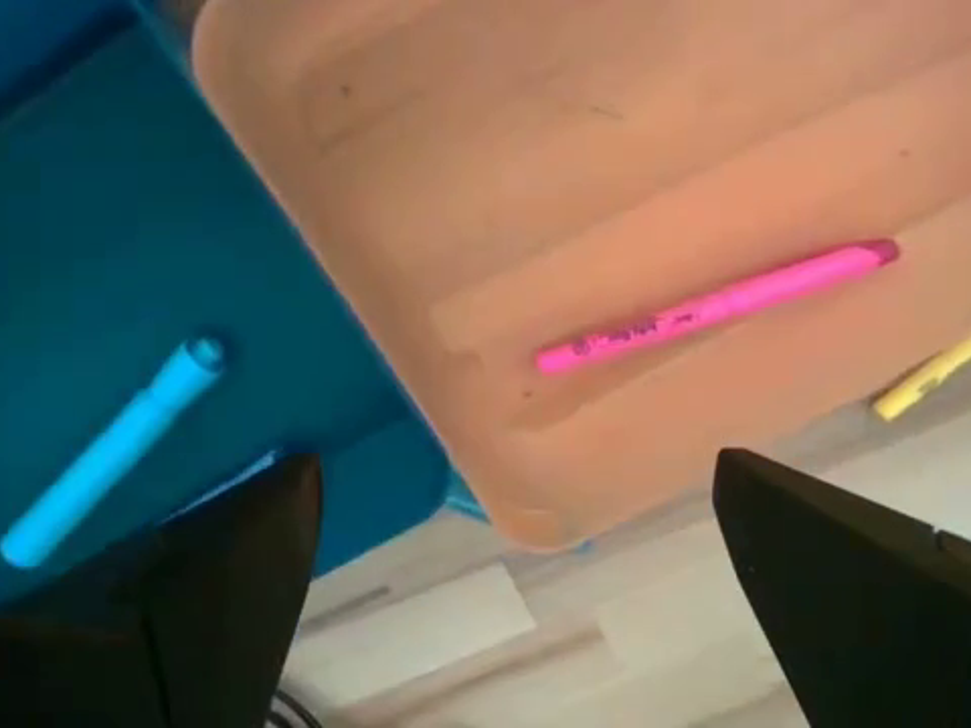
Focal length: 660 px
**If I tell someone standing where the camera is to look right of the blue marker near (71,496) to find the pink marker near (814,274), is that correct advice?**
Yes

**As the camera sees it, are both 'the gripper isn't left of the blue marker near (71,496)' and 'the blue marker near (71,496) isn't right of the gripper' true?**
Yes

